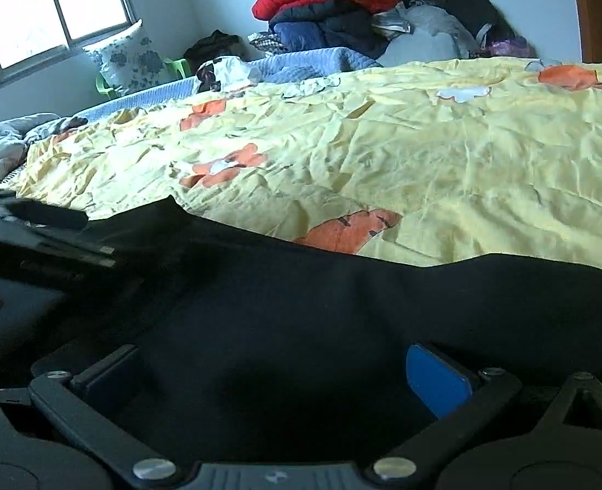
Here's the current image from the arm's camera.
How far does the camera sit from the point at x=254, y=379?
approximately 14 cm
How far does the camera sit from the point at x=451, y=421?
approximately 7 cm
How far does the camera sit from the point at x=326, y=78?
approximately 64 cm
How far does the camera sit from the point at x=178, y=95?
approximately 107 cm
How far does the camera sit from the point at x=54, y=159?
approximately 68 cm
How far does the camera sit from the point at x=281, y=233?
approximately 26 cm
